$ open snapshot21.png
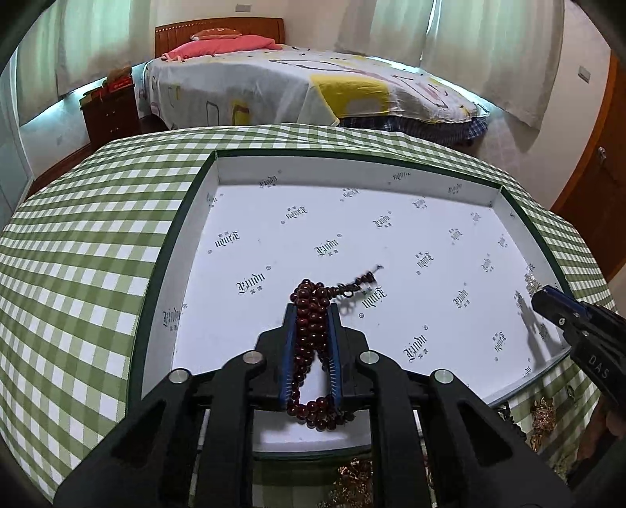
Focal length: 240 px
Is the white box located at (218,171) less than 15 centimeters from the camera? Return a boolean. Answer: False
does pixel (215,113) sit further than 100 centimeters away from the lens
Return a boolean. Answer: False
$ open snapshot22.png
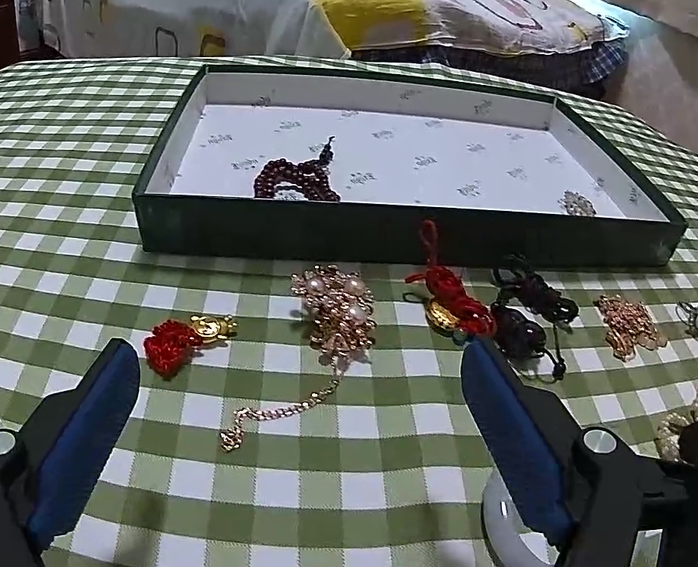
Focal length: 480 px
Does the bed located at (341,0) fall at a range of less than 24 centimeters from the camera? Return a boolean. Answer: False
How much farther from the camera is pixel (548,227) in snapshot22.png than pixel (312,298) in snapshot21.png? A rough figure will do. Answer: 10 centimeters
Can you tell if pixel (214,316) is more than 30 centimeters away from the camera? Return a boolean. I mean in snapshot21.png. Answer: False
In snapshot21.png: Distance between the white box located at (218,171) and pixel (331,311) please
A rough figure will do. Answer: About 17 centimeters
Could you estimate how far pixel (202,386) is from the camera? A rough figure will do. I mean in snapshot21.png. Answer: About 6 centimeters
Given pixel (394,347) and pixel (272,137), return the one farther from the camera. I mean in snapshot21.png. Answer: Pixel (272,137)
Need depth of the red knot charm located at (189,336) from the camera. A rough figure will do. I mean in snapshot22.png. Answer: About 18 centimeters
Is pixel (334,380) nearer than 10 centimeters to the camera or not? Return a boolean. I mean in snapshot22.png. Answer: False
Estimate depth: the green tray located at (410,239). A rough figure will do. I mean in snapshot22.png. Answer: About 23 centimeters
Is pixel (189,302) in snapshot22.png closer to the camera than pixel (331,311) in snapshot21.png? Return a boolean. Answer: False
